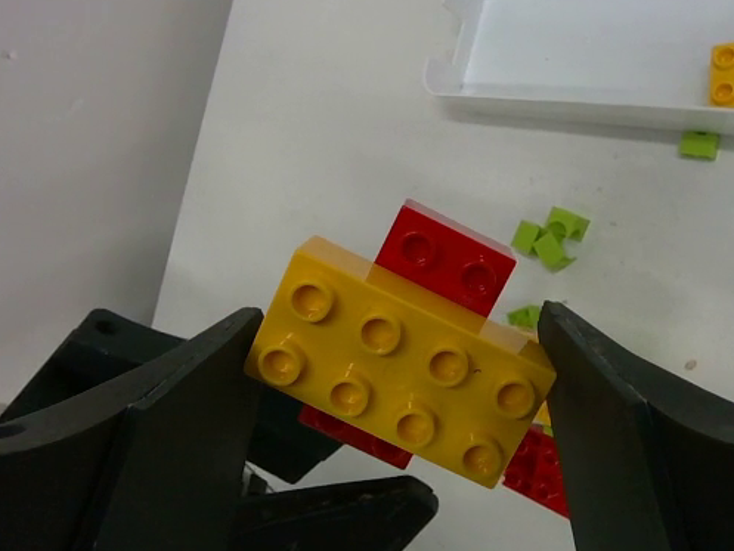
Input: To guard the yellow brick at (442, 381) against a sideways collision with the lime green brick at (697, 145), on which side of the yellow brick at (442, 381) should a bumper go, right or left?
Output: right
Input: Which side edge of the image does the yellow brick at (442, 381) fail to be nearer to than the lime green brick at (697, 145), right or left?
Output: right
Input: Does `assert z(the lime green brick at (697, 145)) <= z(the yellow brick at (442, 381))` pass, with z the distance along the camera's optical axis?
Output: no
